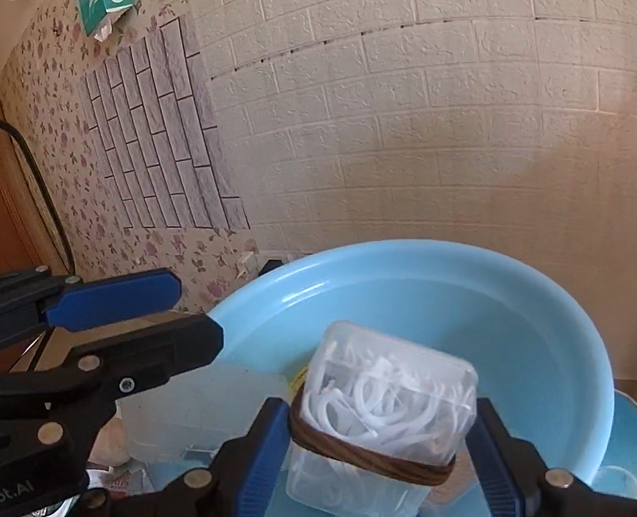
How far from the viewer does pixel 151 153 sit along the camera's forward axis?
1013 mm

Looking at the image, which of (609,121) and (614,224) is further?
(614,224)

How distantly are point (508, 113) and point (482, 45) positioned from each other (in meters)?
0.126

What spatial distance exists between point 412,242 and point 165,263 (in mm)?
1173

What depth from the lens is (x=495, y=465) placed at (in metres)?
0.075

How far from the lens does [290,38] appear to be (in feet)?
2.141

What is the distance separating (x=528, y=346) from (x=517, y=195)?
1.601 ft

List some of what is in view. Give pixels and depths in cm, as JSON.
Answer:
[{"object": "glossy blue basin", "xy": [554, 334], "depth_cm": 18.3}]

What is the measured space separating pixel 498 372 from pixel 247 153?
0.761 m

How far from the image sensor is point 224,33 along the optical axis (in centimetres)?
70.6

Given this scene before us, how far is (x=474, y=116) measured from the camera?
1.880 feet

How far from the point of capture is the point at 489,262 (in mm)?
244

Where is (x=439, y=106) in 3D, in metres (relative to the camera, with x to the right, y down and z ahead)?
(0.199, -0.271, 0.595)

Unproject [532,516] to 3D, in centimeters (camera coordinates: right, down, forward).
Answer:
(4.3, 5.3, 5.5)

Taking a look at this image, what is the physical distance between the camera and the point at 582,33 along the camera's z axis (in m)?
0.401

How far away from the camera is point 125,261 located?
143.5 centimetres

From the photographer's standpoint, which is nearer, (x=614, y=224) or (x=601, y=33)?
(x=601, y=33)

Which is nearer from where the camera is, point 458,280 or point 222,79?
point 458,280
